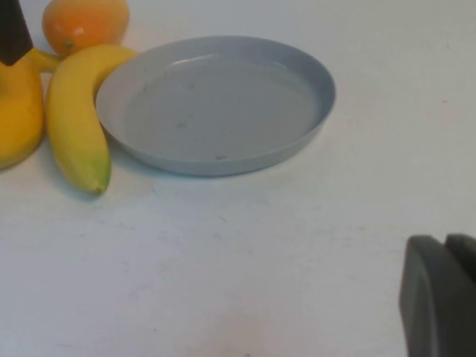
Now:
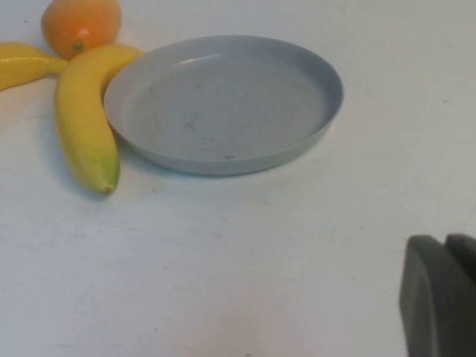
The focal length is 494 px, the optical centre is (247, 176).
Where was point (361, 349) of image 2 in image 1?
[352, 348]
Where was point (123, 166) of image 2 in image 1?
[114, 166]
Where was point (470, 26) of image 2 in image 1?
[464, 26]
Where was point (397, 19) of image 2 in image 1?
[390, 18]
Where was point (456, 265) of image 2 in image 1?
on the gripper
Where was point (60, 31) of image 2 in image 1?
[53, 32]
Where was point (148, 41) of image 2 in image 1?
[141, 41]
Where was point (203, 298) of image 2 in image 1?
[194, 298]
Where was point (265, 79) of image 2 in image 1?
[258, 79]
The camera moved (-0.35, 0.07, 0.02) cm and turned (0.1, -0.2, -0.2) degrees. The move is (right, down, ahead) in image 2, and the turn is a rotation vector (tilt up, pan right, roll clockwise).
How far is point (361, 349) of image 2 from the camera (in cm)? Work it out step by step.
Same point in image 1: (352, 348)
Lens distortion: small
Without the rotation = (352, 348) rotated by (-0.1, 0.2, 0.2) degrees = (353, 349)
Shift in x = 353 − 361 = -8 px, too small to triangulate
Estimated depth ≈ 23.0 cm
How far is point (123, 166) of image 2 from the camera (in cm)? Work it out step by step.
Same point in image 1: (114, 166)
Lens distortion: small
Without the rotation = (114, 166) rotated by (-0.1, 0.2, 0.2) degrees = (116, 166)
Shift in x = 116 − 123 = -7 px, too small to triangulate
Estimated depth ≈ 32.7 cm
